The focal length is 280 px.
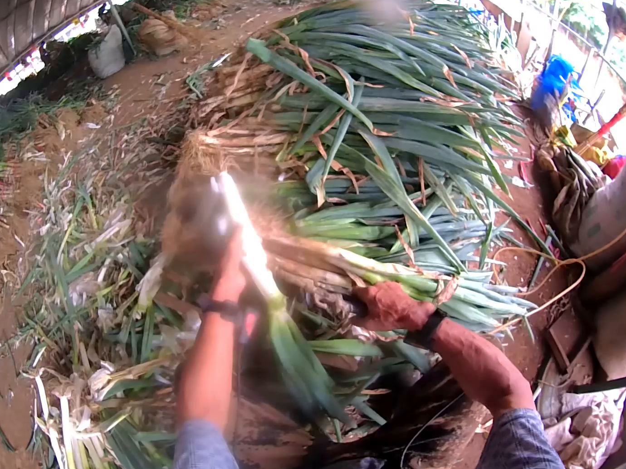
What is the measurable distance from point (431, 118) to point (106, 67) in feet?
10.916

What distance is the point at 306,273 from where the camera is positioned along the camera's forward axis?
58.7 cm

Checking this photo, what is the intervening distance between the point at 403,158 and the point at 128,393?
42.18 inches

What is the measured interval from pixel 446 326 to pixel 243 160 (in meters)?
0.679

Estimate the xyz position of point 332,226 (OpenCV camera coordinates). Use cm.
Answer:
(4.5, -1.7, 63.8)

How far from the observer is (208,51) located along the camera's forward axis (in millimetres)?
2058

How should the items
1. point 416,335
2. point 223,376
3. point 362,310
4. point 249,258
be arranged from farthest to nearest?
point 249,258 > point 362,310 > point 416,335 > point 223,376

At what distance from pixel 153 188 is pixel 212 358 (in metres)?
1.100

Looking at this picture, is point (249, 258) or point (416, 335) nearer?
point (416, 335)

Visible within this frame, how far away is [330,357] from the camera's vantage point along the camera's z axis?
0.564 metres

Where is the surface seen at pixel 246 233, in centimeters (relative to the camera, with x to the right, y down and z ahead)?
(-12.7, -0.1, 52.1)

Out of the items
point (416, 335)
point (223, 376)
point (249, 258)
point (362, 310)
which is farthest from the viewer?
point (249, 258)

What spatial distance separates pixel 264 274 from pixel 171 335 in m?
0.505

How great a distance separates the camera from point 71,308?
841mm

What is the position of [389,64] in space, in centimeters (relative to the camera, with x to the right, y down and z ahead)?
(19.6, -39.7, 55.3)

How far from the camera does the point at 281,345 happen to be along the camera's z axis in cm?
50.2

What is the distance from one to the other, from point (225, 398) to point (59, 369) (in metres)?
1.194

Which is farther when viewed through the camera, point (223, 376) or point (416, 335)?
point (416, 335)

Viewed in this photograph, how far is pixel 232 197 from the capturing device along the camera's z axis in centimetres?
53.1

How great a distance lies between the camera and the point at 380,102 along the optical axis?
0.582 metres

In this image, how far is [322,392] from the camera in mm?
542

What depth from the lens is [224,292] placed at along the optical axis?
1.454 feet
